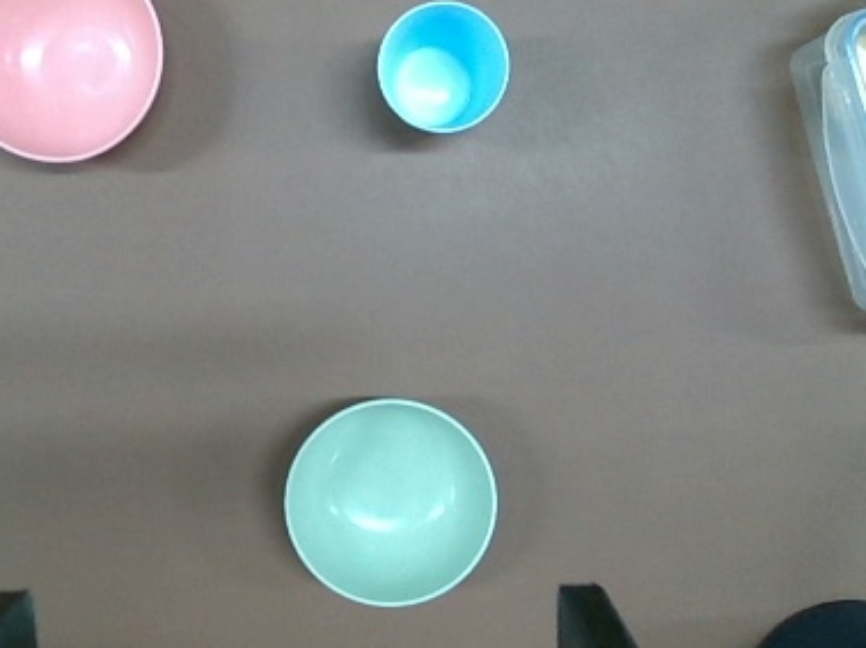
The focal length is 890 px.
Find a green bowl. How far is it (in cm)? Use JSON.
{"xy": [390, 484], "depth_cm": 60.6}
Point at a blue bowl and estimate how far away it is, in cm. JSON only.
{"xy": [441, 56], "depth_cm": 57.5}
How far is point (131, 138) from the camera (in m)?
0.598
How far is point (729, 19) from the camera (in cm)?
59.1
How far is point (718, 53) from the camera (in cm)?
59.3
